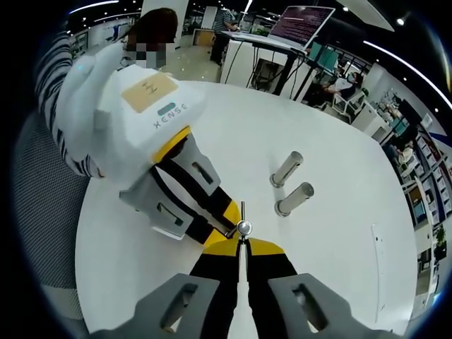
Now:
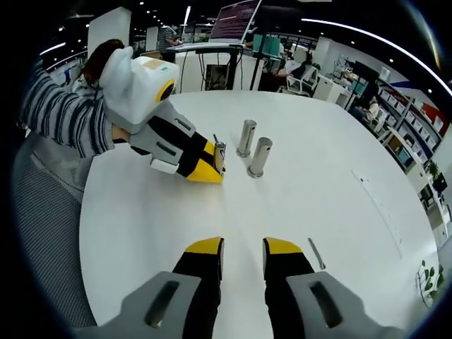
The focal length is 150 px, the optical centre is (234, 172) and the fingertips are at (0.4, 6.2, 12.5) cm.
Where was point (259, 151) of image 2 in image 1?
[296, 193]
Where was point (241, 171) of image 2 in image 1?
[270, 204]
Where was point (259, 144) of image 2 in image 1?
[300, 188]
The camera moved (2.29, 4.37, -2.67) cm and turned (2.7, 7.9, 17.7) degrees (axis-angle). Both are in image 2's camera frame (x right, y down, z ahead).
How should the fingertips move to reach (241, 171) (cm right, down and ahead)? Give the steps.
In image 1: (270, 204)
Lens distortion: small
With the camera's turn undone = (270, 204) rotated by (-2.7, -7.9, -17.7) degrees = (258, 201)
Disparity in y = 201 - 171 = 30 px
Pixels from centre = 201 - 172 = 29 px
Depth = (focal length * move down - pixels from centre * move ahead) / disparity = (150 * 4.37 - 29 * (-2.67)) / 30 = (655.5 - (-77.43)) / 30 = 732.93 / 30 = 24.4 cm
Right of the camera = (x - centre x) * depth / focal length = (241 - 234) * 24.4 / 150 = 1.1 cm
Down from the camera = (y - centre y) * depth / focal length = (171 - 172) * 24.4 / 150 = -0.2 cm
Offset = (right, down, depth) - fingertips = (1.1, -0.2, 24.4) - (0.4, 6.2, 12.5) = (0.7, -6.4, 11.9) cm
Would the fingertips close on that exact spot? no
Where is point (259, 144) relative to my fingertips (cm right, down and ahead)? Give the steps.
In image 1: (300, 188)
Lens distortion: small
With the camera's turn undone = (300, 188) rotated by (-2.7, -7.9, -17.7) degrees = (280, 177)
Disparity in y = 177 - 144 = 33 px
Pixels from centre = 177 - 172 = 5 px
Depth = (focal length * move down - pixels from centre * move ahead) / disparity = (150 * 4.37 - 5 * (-2.67)) / 33 = (655.5 - (-13.35)) / 33 = 668.85 / 33 = 20.3 cm
Right of the camera = (x - centre x) * depth / focal length = (259 - 234) * 20.3 / 150 = 3.4 cm
Down from the camera = (y - centre y) * depth / focal length = (144 - 172) * 20.3 / 150 = -3.8 cm
Offset = (right, down, depth) - fingertips = (3.4, -3.8, 20.3) - (0.4, 6.2, 12.5) = (3.0, -10.0, 7.8) cm
Would the fingertips close on that exact spot? no
